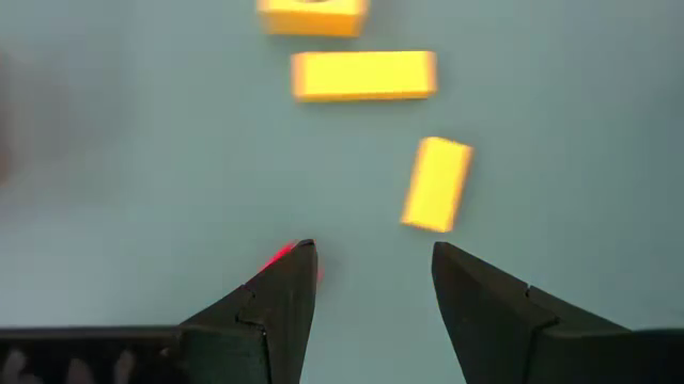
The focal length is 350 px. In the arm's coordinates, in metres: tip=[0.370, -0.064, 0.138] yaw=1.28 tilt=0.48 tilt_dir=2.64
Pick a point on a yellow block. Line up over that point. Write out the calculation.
Yellow block: pixel (336, 76)
Spot straight below the gripper: (340, 245)
Offset right in the picture ~ -0.005 m
Offset up in the picture ~ 0.110 m
Picture right, in the arm's axes = (cos(yaw), sin(yaw)) = (cos(1.28), sin(1.28)) = (0.287, 0.958)
Picture up, in the arm's axes = (-sin(yaw), cos(yaw)) = (-0.958, 0.287)
Move = offset right * picture right + offset up * picture up = -0.005 * (0.287, 0.958) + 0.110 * (-0.958, 0.287) = (-0.107, 0.027) m
Goal = tip + move = (0.370, -0.064) + (-0.107, 0.027) = (0.263, -0.037) m
Length of the move = sqrt((-0.107)**2 + 0.027**2) = 0.110 m
Lined up already (within 0.02 m)? 0.110 >= 0.02, so no
